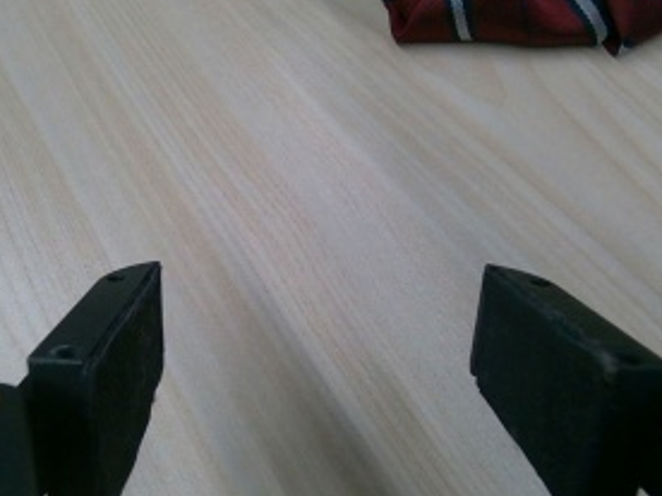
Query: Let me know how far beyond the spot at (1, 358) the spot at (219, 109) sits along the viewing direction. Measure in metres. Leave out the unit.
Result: 0.036
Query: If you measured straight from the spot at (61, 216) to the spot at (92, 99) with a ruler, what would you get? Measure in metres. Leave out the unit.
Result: 0.046
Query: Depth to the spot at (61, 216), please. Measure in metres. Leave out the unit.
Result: 0.155
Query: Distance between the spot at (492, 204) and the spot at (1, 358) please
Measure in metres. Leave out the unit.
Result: 0.150
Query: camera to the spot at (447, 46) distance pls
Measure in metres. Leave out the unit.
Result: 0.186
